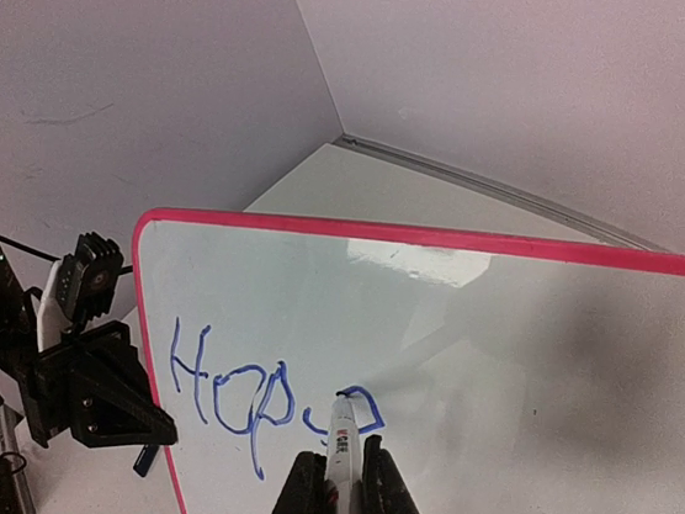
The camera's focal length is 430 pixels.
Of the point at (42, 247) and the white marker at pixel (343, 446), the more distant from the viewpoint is the point at (42, 247).
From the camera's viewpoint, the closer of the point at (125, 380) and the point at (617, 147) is the point at (125, 380).
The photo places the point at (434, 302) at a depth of 14 cm.
